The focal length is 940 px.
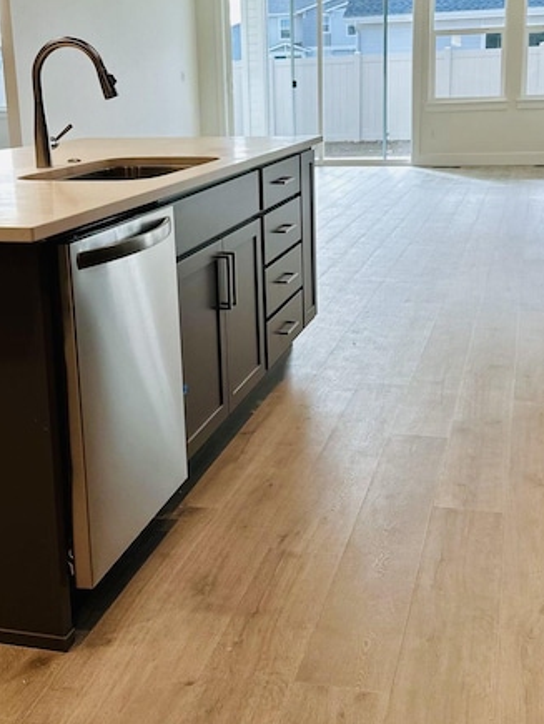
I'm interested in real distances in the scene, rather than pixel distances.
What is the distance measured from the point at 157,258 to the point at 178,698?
0.98 metres

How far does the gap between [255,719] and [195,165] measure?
172 cm

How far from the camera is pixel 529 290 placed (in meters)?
4.86

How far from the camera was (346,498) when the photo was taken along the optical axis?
2.67 m

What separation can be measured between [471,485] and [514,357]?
1.23m

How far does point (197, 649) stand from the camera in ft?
6.60

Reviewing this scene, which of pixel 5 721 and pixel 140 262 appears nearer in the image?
pixel 5 721

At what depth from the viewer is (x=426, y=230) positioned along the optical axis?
21.6ft

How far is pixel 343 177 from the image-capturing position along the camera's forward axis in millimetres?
9569

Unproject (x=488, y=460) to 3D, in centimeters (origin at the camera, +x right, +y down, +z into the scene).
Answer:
(65, 29, 289)

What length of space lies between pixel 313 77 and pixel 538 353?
7.60m

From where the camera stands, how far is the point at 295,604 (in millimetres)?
2166

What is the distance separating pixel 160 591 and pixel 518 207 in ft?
19.5

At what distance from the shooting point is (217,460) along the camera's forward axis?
2.97 m

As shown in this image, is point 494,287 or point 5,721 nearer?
point 5,721

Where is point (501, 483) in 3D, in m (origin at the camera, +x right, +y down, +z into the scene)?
(0.66, 0.34, 2.73)

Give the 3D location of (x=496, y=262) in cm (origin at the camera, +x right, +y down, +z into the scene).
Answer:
(132, -59, 551)

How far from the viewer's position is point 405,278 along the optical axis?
5182 mm

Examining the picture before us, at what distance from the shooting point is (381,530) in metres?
2.49

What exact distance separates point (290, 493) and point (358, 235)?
3.98 m

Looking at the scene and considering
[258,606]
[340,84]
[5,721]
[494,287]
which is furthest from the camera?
[340,84]

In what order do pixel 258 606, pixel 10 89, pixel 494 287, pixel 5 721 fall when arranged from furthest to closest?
pixel 10 89 → pixel 494 287 → pixel 258 606 → pixel 5 721

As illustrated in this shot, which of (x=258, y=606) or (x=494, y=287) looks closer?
(x=258, y=606)
